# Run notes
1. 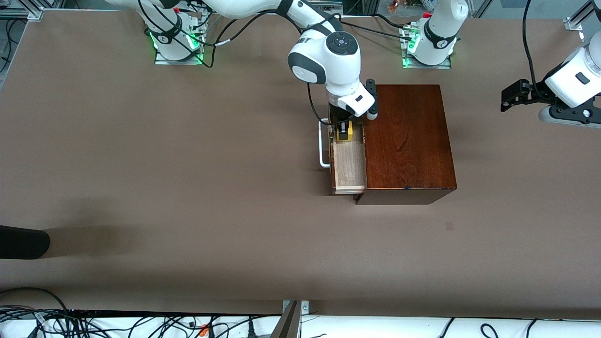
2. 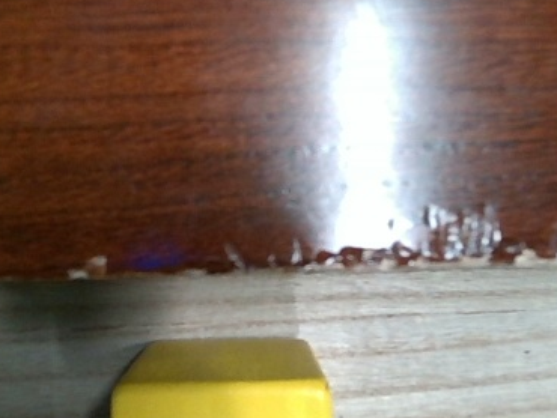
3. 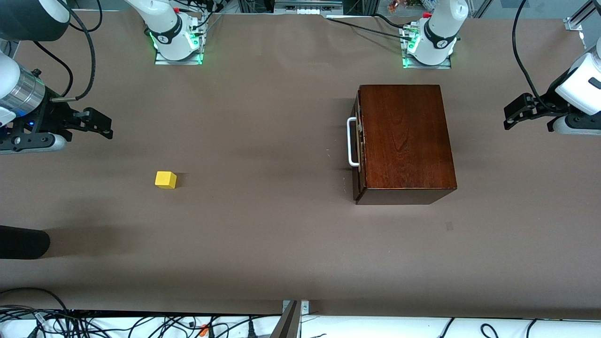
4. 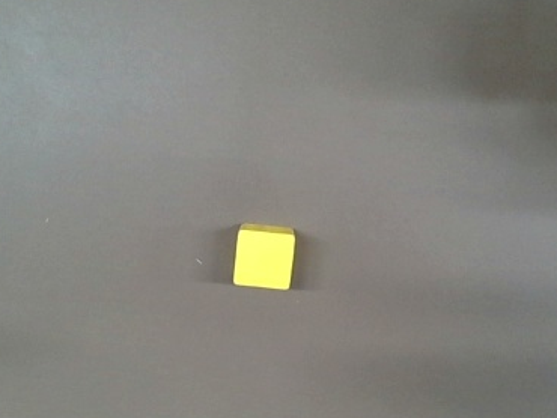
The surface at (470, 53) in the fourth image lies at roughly 542 millimetres from the camera.
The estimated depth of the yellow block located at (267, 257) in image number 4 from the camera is 513 millimetres.
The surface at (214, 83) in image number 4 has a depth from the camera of 543 millimetres.
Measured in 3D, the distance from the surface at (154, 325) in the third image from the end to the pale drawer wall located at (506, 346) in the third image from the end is 115 millimetres.
